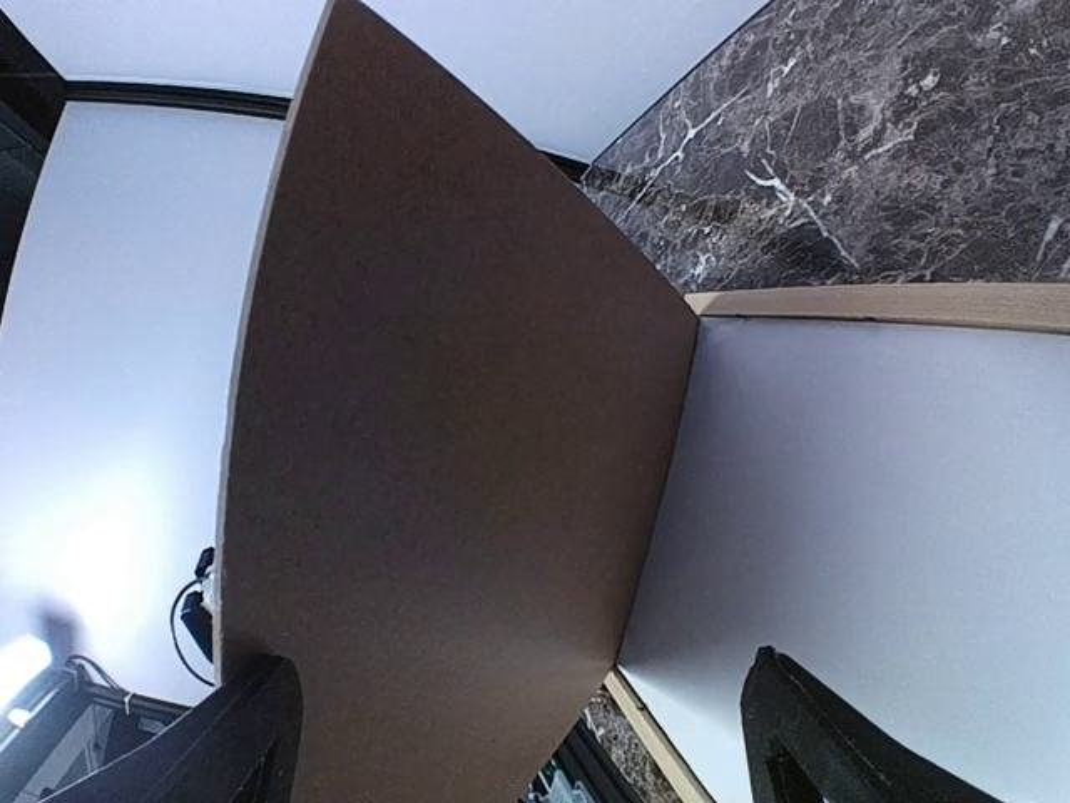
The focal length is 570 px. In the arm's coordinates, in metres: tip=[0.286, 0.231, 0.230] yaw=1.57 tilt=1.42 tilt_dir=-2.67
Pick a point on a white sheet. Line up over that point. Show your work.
White sheet: pixel (870, 504)
Going straight down, the gripper lands at: (1040, 635)
Offset right in the image: about -0.062 m
Offset up in the image: about 0.093 m
Image right, in the arm's axes = (cos(yaw), sin(yaw)) = (cos(1.57), sin(1.57)) = (0.001, 1.000)
Image up, in the arm's axes = (-sin(yaw), cos(yaw)) = (-1.000, 0.001)
Move = offset right * image right + offset up * image up = -0.062 * (0.001, 1.000) + 0.093 * (-1.000, 0.001) = (-0.093, -0.062) m
Goal = tip + move = (0.286, 0.231) + (-0.093, -0.062) = (0.193, 0.169) m
Distance to move = sqrt((-0.093)^2 + (-0.062)^2) = 0.112 m
Lined up before moving (within 0.02 m)? 0.112 >= 0.02, so no
